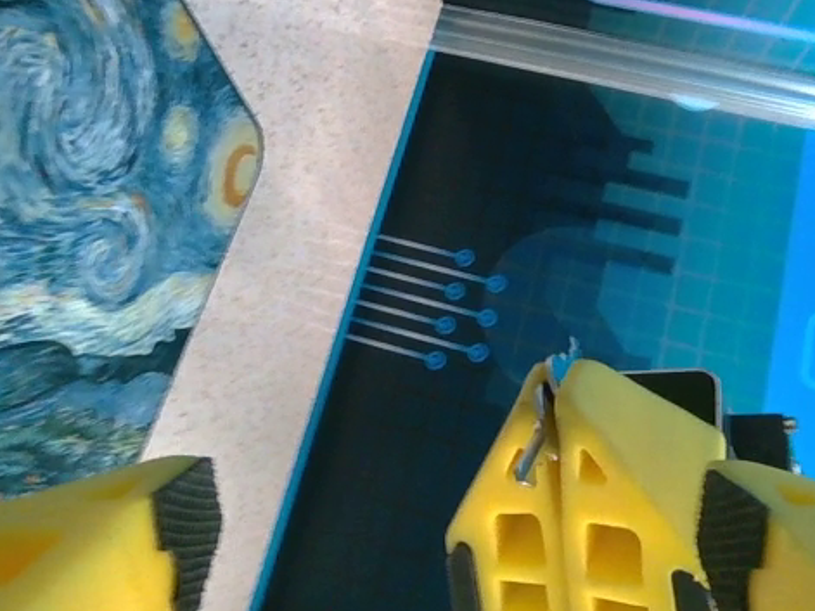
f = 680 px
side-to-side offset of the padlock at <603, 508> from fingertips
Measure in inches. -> About 1.0 inches right, I think.
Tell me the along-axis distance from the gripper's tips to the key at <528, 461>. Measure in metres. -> 0.023 metres from the fingertips.
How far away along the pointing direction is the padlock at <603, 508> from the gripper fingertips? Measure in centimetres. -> 1.5 centimetres forward.
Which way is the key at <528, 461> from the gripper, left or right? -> The key at <528, 461>? right.
